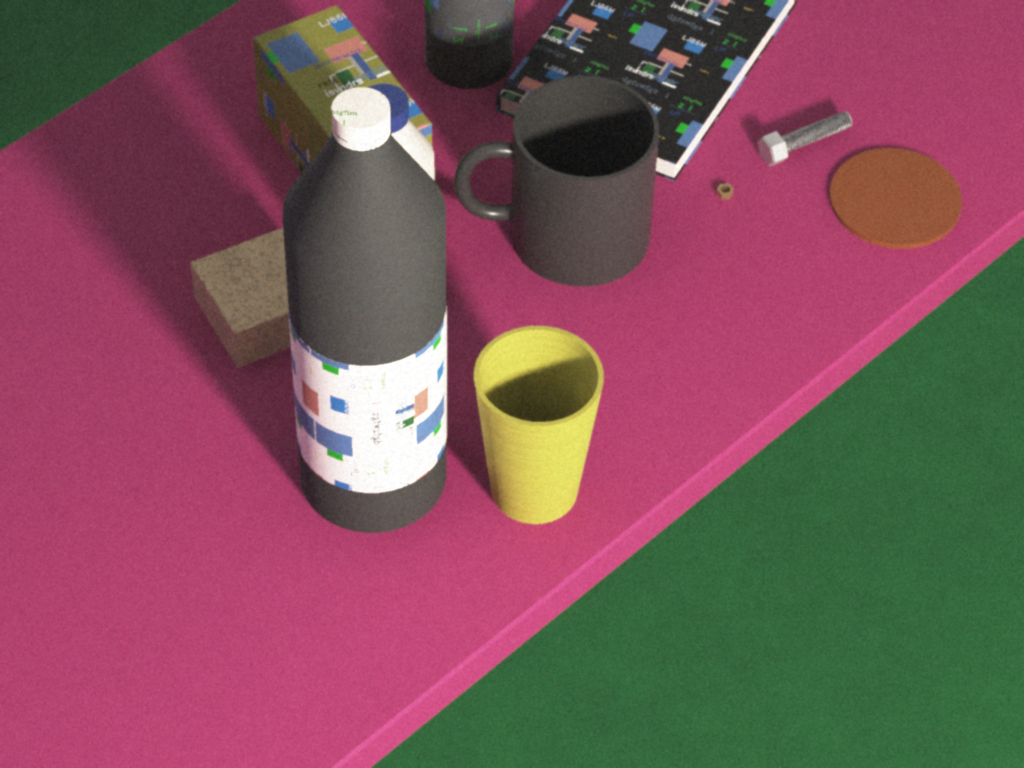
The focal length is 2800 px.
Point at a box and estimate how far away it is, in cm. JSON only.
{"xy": [246, 297], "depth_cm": 172.5}
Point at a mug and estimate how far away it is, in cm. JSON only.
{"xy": [571, 209], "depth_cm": 172.6}
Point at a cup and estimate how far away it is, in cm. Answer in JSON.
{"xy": [537, 392], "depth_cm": 165.2}
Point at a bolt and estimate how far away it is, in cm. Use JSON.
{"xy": [799, 138], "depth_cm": 184.8}
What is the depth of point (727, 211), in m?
1.82
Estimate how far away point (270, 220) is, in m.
1.81
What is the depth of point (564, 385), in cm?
164.2
